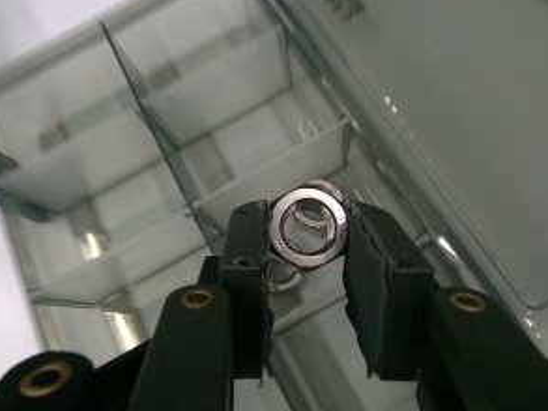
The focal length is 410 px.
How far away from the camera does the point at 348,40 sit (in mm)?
199

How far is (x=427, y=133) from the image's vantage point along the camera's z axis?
181 millimetres

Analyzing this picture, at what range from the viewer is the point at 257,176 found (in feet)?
0.480

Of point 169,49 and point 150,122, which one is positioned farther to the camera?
point 169,49

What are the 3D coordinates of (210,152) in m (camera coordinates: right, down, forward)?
(-0.030, -0.025, 0.193)

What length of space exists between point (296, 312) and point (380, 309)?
0.097 meters

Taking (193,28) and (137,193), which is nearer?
(137,193)

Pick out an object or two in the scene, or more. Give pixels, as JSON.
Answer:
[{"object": "small silver metal ring", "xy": [307, 226]}]

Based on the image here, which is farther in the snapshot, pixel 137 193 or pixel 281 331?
pixel 137 193

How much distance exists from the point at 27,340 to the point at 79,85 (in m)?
0.120

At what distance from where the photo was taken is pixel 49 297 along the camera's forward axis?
0.144 meters

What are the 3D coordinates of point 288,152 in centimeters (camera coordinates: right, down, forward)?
(0.5, -1.9, 14.4)

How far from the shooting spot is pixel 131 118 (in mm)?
159

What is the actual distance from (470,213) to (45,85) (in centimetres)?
19.3

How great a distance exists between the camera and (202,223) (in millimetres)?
147

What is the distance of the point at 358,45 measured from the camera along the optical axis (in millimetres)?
198

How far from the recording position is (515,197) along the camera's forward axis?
0.555 feet

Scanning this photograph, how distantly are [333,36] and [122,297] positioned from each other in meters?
0.159
